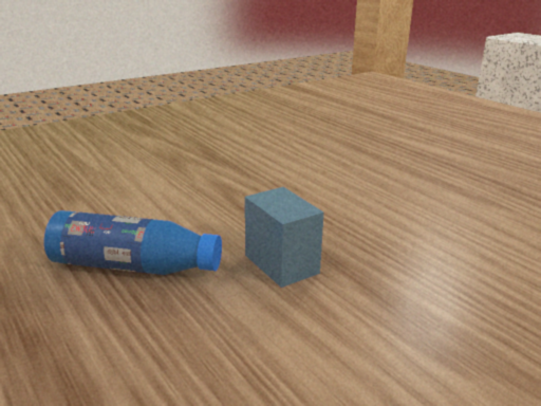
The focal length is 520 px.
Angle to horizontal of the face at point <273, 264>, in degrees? 90°
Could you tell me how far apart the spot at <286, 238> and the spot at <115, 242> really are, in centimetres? 14.0 centimetres
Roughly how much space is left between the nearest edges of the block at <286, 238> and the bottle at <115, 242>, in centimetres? 2.6 centimetres
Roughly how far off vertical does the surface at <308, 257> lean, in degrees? 0°
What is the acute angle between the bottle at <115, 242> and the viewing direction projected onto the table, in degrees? 80°
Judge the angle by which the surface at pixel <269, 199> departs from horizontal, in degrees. 0°
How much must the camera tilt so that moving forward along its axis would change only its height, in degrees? 64°
